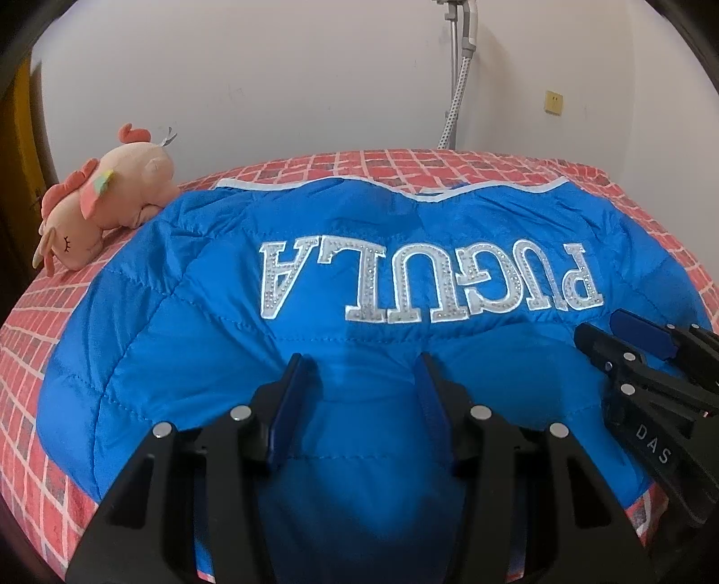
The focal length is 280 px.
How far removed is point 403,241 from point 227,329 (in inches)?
4.32

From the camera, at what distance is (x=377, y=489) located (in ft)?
0.248

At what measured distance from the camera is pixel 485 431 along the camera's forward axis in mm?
65

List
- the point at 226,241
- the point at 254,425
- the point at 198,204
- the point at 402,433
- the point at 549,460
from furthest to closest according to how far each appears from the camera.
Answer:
the point at 198,204 → the point at 226,241 → the point at 402,433 → the point at 254,425 → the point at 549,460

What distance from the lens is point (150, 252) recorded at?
0.464 ft

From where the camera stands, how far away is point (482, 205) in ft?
0.651

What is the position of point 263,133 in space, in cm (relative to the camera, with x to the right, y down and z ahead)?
(-32.4, -54.4, 77.6)

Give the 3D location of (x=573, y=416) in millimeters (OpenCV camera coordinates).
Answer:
(98, 56, 89)

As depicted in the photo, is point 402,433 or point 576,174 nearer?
point 402,433

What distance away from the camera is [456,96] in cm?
56.6

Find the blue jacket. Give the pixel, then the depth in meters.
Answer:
(189,355), 0.107 meters

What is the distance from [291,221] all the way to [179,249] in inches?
3.06

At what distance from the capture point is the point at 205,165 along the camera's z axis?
823 millimetres

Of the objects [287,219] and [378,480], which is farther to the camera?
[287,219]

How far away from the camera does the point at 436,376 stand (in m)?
0.096

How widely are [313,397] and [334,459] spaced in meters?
0.028

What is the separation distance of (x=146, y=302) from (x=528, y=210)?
27.6 cm

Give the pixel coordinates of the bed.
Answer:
(27, 342)

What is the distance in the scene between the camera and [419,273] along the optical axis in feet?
0.476
